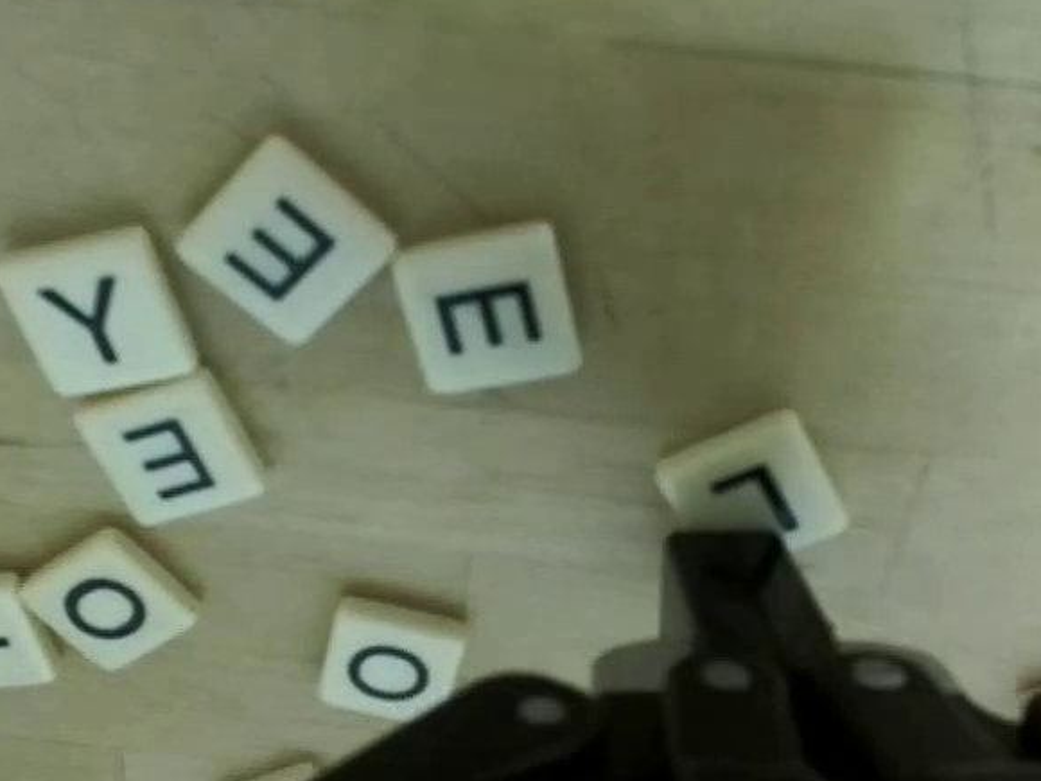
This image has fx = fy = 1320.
<question>One statement says the tile at 83,288 is right of the image centre; another says it is left. Which should be rejected, the second or the first?</question>
<answer>the first</answer>
<question>Interpolating halfway from the block at 282,239 toward the tile at 83,288, is the new point to the left or right of where you started?</question>
<answer>left</answer>
